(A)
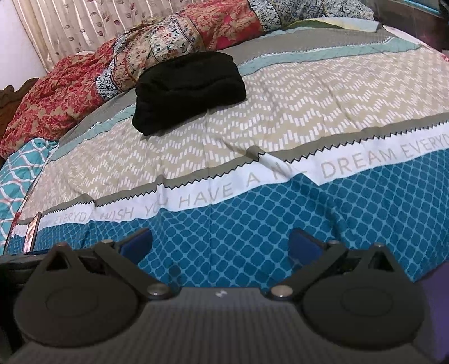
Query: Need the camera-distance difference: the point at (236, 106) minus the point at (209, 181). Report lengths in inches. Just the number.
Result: 4.0
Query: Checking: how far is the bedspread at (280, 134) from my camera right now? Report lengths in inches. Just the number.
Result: 9.8
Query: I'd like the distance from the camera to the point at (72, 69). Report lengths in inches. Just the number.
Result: 32.5
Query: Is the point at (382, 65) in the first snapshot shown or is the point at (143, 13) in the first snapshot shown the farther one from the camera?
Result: point at (143, 13) in the first snapshot shown
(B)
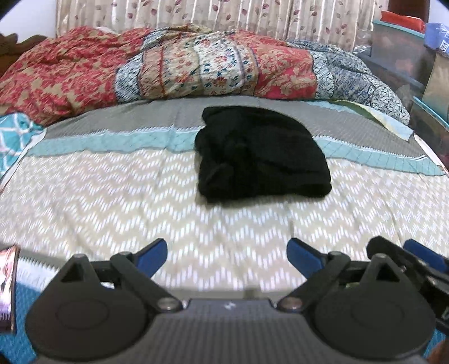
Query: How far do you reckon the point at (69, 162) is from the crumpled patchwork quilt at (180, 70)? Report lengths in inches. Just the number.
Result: 15.1
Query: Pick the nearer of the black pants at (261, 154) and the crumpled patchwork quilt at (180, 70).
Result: black pants
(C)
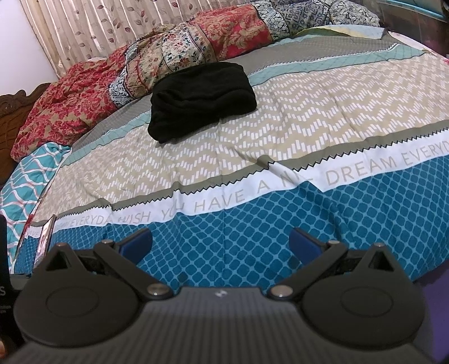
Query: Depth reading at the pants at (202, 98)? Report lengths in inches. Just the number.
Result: 14.4
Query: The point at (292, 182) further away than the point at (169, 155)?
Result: Nope.
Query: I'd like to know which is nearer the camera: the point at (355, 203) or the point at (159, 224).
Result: point at (355, 203)
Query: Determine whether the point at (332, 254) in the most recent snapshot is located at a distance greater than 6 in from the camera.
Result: Nope.
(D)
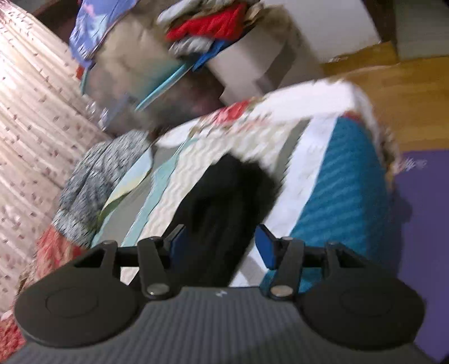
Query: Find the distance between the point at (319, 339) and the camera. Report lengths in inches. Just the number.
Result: 1.3
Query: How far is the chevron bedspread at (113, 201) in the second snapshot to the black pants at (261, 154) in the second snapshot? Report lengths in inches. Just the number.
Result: 9.2
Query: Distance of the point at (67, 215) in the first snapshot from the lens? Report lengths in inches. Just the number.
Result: 11.9
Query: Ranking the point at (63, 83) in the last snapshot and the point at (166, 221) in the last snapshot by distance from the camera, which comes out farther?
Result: point at (63, 83) in the last snapshot
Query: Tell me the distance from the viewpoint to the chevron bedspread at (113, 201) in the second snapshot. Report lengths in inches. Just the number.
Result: 11.1
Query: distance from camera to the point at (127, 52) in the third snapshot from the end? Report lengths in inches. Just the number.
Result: 24.3
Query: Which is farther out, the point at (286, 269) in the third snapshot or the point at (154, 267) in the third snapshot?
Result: point at (154, 267) in the third snapshot
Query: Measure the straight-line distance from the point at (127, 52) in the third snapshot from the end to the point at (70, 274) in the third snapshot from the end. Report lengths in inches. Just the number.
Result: 34.5
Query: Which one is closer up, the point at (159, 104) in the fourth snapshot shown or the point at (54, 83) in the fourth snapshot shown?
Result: point at (159, 104) in the fourth snapshot shown
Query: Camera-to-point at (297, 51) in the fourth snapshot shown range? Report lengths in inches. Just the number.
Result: 19.5
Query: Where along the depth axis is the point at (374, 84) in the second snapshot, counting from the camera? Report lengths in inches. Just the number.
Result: 24.1
